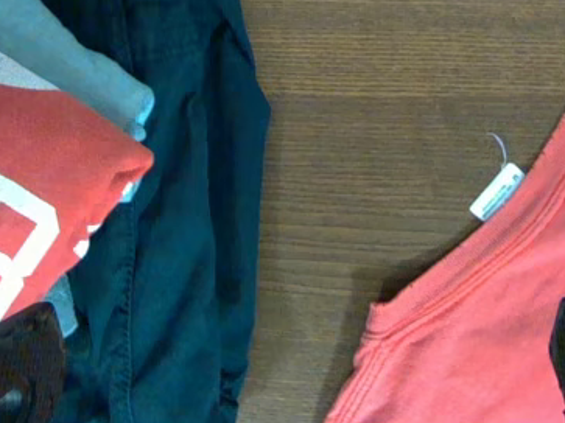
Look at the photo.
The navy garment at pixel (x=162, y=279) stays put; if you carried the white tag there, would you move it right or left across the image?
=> left
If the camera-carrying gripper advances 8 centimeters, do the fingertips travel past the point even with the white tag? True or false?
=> false
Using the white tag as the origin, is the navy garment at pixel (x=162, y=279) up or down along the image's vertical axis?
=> down
